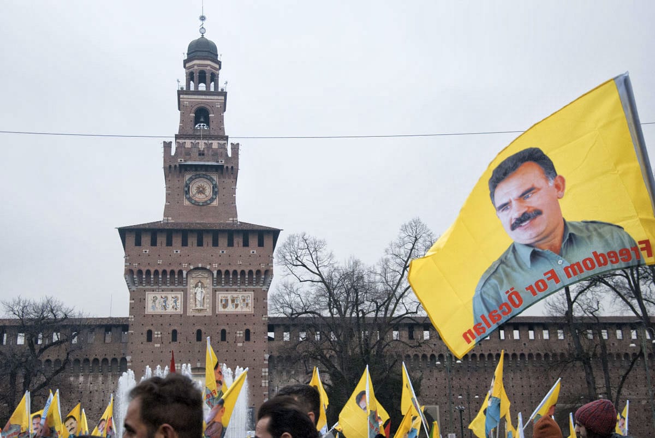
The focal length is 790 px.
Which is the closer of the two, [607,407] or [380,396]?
[607,407]

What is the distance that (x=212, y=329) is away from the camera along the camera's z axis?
44.9m

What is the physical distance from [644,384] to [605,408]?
53811mm

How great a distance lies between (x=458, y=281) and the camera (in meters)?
6.02

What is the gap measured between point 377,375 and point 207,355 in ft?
80.5

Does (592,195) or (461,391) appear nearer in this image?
(592,195)

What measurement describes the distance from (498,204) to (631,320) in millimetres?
51481

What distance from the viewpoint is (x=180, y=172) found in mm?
48000

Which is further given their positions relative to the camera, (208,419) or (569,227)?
(208,419)

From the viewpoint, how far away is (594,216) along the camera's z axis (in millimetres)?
5781

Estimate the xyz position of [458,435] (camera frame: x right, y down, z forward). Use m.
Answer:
(8.10, 13.43, 48.81)

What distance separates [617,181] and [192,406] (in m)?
3.97

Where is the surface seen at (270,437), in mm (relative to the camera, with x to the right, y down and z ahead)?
(-260, 994, 3584)

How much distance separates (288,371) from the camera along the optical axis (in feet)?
161

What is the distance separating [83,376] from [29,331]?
440cm

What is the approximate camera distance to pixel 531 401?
51219mm

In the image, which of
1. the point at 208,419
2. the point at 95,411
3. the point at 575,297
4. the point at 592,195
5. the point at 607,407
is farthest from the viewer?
the point at 95,411

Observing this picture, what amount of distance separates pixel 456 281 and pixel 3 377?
4160cm

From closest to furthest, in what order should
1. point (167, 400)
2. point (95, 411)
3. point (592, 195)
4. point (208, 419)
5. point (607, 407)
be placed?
1. point (167, 400)
2. point (607, 407)
3. point (592, 195)
4. point (208, 419)
5. point (95, 411)

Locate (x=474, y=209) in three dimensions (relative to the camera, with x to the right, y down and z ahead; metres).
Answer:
(1.15, -0.07, 6.14)

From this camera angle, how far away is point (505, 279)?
5867 millimetres

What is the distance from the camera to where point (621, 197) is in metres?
5.71

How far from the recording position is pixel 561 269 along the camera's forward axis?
18.9ft
